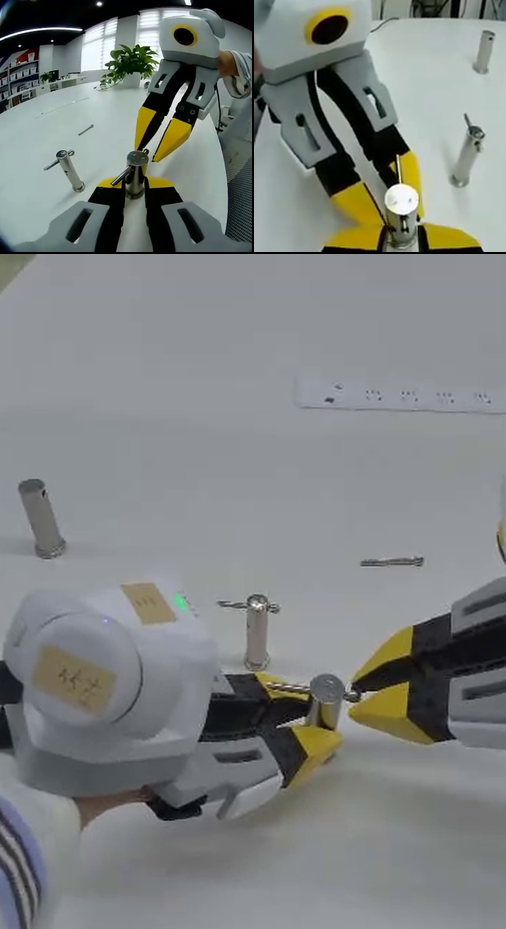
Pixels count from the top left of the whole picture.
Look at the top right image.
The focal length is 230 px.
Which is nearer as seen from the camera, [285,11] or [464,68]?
[285,11]

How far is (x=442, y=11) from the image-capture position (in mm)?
2064

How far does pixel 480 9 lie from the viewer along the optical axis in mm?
1700

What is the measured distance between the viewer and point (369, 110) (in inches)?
6.25

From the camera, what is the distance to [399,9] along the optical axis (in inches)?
70.53

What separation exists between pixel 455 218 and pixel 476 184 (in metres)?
0.041

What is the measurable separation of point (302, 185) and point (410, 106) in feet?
0.494

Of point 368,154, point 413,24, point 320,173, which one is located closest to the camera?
point 320,173

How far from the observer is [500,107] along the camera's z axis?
0.267 meters

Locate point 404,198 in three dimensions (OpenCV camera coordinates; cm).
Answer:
(1.3, 3.9, 12.2)

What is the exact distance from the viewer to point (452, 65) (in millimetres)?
338

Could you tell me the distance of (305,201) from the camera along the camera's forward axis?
19.0cm

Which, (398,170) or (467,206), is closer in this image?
(398,170)

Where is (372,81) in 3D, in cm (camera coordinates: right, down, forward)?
(-0.5, -3.2, 16.7)

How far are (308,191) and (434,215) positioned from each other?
0.364 ft

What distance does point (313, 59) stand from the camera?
135mm

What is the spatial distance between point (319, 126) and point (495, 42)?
41.2 cm

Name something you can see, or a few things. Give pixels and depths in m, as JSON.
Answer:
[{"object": "upright metal pin", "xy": [401, 210], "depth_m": 0.117}]
